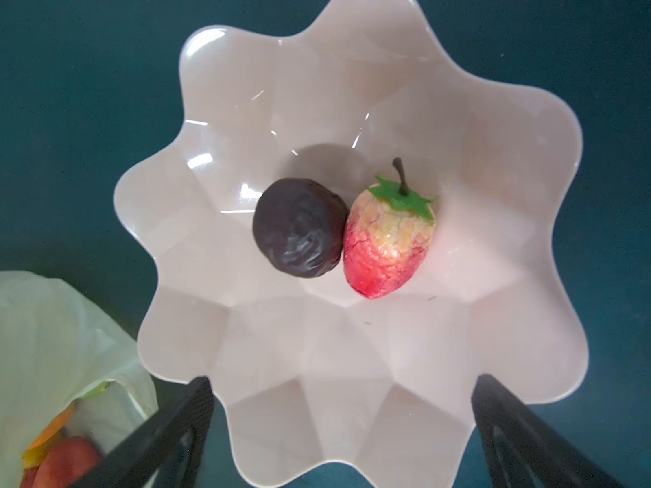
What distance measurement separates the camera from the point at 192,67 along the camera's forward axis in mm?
151

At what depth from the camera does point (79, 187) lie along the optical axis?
274 millimetres

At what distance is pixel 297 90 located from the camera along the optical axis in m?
0.172

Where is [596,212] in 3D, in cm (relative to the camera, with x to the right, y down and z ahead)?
(16.1, -1.8, 15.9)

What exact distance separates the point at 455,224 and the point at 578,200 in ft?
0.256

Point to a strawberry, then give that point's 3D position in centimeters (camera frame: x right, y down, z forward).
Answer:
(387, 245), at (3.3, 0.1, 14.3)

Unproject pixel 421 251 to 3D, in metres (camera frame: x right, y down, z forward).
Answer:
(0.052, 0.003, 0.147)

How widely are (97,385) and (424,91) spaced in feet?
1.081

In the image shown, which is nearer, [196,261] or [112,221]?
[196,261]

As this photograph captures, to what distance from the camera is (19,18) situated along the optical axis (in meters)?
0.273

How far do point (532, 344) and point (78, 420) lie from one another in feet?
1.370

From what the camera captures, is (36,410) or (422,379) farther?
(36,410)

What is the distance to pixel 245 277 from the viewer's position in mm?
205

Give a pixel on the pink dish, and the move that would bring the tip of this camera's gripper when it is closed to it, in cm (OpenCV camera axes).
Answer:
[362, 380], offset (2.2, 3.3, 8.2)

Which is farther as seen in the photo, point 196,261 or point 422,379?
point 196,261

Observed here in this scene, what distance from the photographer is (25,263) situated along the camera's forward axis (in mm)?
308

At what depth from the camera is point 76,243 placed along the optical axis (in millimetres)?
283

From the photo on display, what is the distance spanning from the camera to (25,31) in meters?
0.272

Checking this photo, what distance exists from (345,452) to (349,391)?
0.101ft
